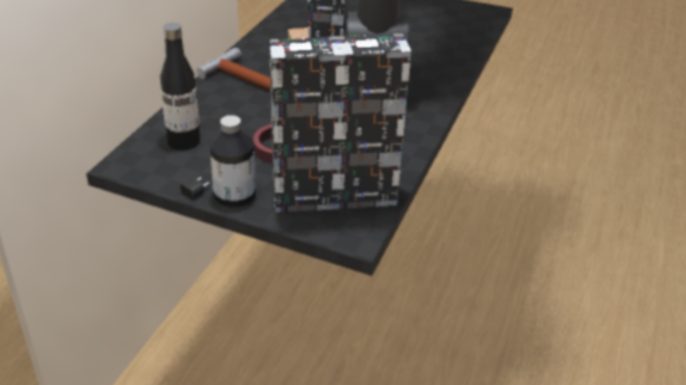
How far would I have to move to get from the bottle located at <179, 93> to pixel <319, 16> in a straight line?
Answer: roughly 0.35 meters
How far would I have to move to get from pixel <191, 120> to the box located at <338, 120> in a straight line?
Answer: roughly 0.32 meters
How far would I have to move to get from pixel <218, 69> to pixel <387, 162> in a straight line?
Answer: roughly 0.54 meters
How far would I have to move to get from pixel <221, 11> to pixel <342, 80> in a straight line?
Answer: roughly 1.11 meters
